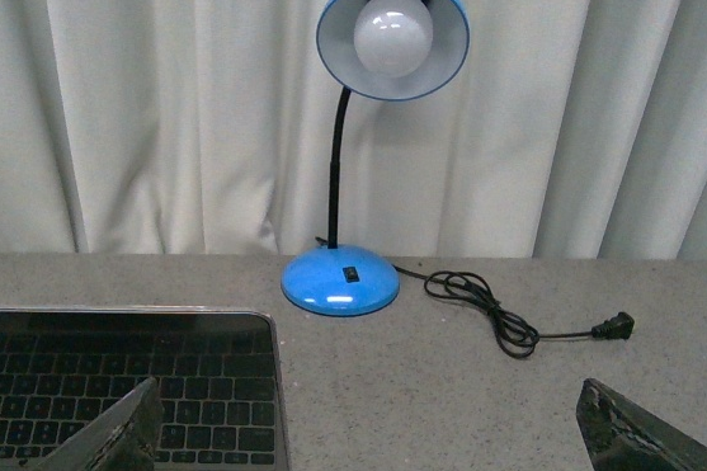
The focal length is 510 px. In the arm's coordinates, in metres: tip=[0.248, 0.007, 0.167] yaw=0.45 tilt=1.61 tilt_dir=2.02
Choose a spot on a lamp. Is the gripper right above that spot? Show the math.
Lamp: at (395, 27)
Where the gripper would land: below the image
Gap right in the image ≈ 0.048 m
Gap up in the image ≈ 0.328 m
Image right, in the arm's axes = (cos(yaw), sin(yaw)) = (cos(0.45), sin(0.45)) = (0.900, 0.435)
Image up, in the arm's axes = (-sin(yaw), cos(yaw)) = (-0.435, 0.900)
Move = gap right × image right + gap up × image up = 0.048 × (0.900, 0.435) + 0.328 × (-0.435, 0.900) = (-0.099, 0.316) m
Target = tip + move = (0.248, 0.007) + (-0.099, 0.316) = (0.149, 0.323) m
Distance to move = √((-0.099)² + 0.316²) = 0.331 m
Lined up (within 0.02 m)? 0.331 ≥ 0.02, so no
